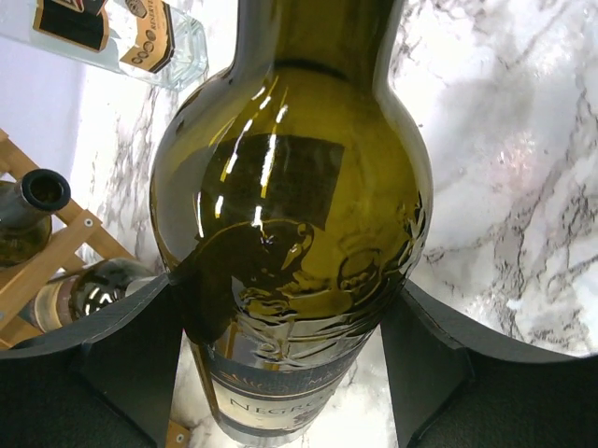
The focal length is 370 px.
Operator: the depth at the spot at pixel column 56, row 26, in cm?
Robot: 27.8 centimeters
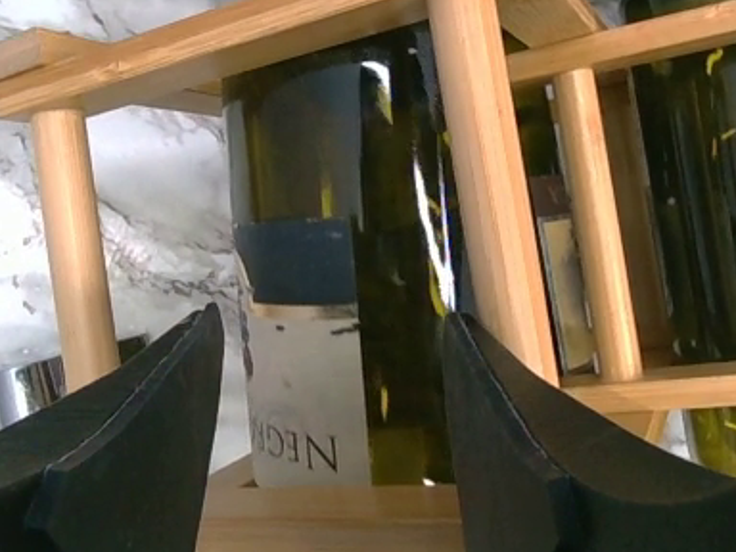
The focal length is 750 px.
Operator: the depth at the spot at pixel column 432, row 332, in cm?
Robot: 15.6 centimeters
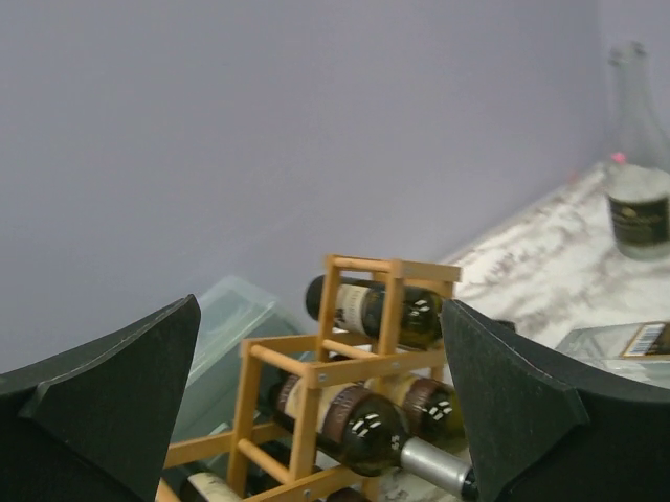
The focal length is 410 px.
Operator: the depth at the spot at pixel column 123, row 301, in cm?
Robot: 67.7 centimeters
